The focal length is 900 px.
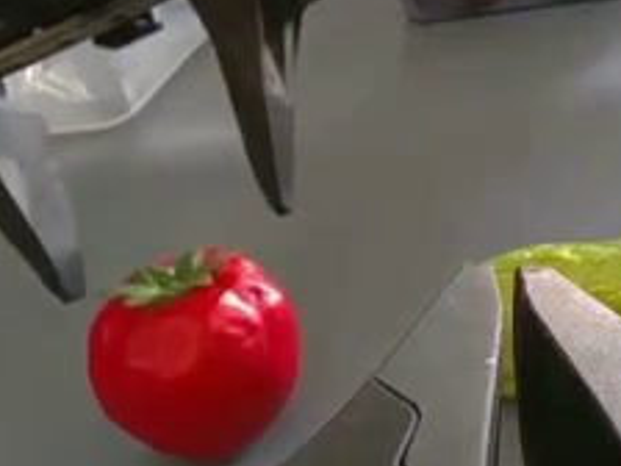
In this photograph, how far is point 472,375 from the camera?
0.245 ft

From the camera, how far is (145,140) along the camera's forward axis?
57.4 cm

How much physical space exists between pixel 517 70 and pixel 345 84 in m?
0.11

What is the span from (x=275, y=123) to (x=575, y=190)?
0.512 feet

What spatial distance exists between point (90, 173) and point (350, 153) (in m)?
0.17

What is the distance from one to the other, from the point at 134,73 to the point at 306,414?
0.37 metres

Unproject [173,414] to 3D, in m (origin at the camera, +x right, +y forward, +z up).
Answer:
(-0.041, 0.293, -0.056)

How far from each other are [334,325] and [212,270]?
2.64 inches

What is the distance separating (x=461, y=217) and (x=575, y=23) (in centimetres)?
21.6

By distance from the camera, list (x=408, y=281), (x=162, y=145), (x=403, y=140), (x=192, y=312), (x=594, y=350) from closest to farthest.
(x=594, y=350)
(x=192, y=312)
(x=408, y=281)
(x=403, y=140)
(x=162, y=145)

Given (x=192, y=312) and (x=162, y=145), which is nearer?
(x=192, y=312)

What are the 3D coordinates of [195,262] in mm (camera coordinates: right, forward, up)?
(-36, 305, -9)

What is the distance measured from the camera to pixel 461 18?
1.955 ft

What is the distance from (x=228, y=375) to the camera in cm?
29.1

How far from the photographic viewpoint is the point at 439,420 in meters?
0.07

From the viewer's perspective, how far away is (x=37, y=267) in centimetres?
30.3

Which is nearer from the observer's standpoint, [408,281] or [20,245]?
[20,245]

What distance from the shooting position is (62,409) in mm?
362

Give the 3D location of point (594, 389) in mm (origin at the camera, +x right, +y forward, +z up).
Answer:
(23, 71, -13)

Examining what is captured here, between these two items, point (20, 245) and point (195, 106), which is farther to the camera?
point (195, 106)

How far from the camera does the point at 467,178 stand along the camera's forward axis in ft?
1.34

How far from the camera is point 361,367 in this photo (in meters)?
0.32

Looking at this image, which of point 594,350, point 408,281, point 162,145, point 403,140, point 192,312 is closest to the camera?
point 594,350
